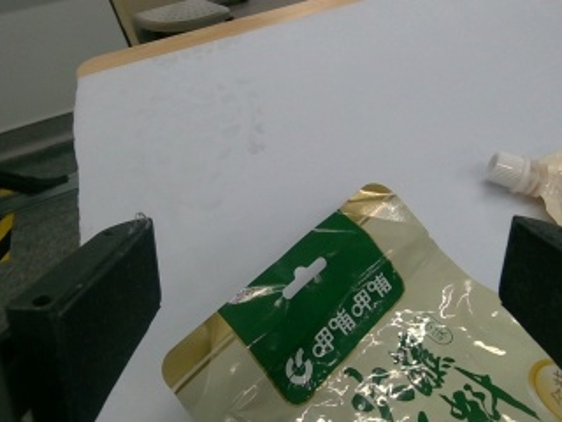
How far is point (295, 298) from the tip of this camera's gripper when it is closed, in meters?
0.053

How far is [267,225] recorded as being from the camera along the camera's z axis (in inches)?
8.56

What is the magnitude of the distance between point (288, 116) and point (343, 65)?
0.271 ft

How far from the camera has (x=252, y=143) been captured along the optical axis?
0.268m

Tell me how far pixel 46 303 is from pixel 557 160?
25.4 cm

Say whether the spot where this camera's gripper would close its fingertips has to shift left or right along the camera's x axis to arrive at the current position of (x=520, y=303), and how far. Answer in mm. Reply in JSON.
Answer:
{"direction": "right", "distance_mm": 46}

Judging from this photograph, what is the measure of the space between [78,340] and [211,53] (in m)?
0.349

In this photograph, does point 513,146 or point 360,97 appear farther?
point 360,97

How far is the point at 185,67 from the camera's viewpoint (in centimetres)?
35.2

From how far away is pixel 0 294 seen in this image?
99.3cm

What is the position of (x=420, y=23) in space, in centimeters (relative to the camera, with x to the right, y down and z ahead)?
(13.4, -18.0, 36.2)

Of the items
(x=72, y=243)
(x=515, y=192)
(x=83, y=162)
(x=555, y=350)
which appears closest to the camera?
(x=555, y=350)

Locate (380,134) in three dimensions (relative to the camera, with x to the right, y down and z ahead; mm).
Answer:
(68, -53, 261)

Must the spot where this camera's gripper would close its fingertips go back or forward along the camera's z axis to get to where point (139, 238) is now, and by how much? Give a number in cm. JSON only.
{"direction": "back", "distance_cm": 2.6}

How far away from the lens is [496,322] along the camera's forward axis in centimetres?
16.6

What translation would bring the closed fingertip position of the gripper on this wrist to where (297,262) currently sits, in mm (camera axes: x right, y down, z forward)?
(-5, 15, 51)

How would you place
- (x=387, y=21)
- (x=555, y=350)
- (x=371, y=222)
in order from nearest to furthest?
1. (x=555, y=350)
2. (x=371, y=222)
3. (x=387, y=21)

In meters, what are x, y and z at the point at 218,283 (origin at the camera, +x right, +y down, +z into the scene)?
(-0.032, 0.037, 0.196)

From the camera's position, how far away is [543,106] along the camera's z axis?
0.857 feet

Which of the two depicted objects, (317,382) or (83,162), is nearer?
(317,382)

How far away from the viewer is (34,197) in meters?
1.214

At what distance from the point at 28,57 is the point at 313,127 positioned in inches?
50.02

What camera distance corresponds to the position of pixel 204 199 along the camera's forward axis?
237 mm

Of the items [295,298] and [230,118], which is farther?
[230,118]

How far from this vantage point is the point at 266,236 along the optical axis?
0.697 feet

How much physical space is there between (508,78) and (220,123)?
0.736 feet

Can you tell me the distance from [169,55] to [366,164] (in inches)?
9.46
